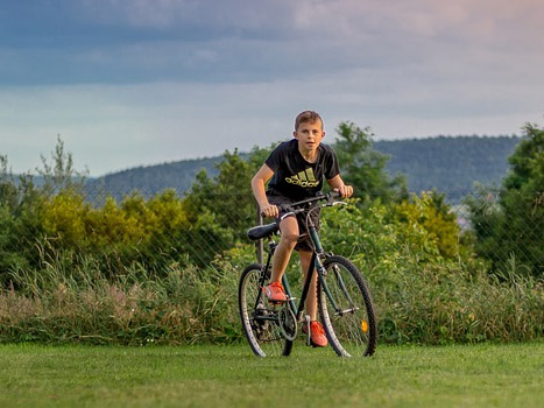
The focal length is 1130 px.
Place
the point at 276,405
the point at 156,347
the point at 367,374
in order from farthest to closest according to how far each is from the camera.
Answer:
the point at 156,347 → the point at 367,374 → the point at 276,405

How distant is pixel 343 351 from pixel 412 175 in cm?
6704

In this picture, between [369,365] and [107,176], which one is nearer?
[369,365]

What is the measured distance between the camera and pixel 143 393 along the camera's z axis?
6104mm

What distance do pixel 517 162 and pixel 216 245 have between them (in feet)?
132

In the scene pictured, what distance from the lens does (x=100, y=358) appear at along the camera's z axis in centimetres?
871

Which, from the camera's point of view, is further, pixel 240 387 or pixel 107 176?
pixel 107 176

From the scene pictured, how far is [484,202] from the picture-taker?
15.6 meters

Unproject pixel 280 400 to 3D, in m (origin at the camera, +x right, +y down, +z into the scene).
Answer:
(0.04, 0.99, 5.68)

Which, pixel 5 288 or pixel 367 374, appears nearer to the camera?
pixel 367 374

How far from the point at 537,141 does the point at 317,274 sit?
1930 inches

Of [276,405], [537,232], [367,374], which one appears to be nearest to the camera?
[276,405]

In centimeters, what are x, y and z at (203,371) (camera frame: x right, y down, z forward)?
(-45, 108, 732)

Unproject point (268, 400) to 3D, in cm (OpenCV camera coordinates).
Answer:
(-2, 99, 568)

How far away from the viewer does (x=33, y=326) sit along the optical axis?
35.6ft

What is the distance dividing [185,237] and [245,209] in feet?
8.32

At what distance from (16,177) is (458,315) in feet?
175

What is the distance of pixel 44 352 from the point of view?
9.53 meters

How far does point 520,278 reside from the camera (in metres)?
11.3

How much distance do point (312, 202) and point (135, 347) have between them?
2834 mm

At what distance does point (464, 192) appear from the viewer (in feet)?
53.6

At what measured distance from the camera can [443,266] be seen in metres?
12.1

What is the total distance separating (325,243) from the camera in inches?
571
